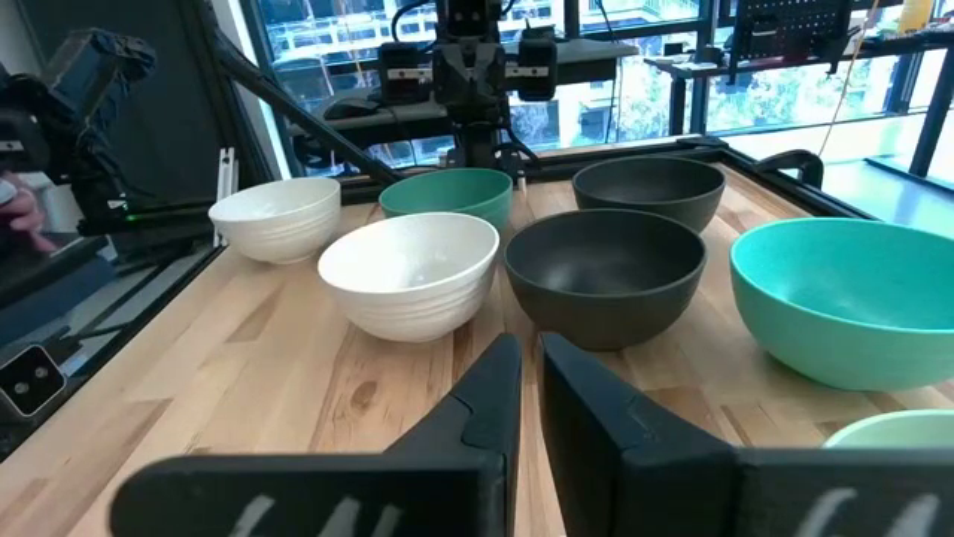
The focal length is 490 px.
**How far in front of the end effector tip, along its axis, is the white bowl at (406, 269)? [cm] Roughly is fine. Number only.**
35

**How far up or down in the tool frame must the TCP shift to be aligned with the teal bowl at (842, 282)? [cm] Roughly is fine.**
8 down

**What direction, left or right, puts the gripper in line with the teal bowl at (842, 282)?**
right

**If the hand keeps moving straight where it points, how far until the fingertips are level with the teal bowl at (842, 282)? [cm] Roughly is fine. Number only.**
24

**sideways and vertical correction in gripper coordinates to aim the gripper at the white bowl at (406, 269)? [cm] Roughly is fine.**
9 to the left and 11 down

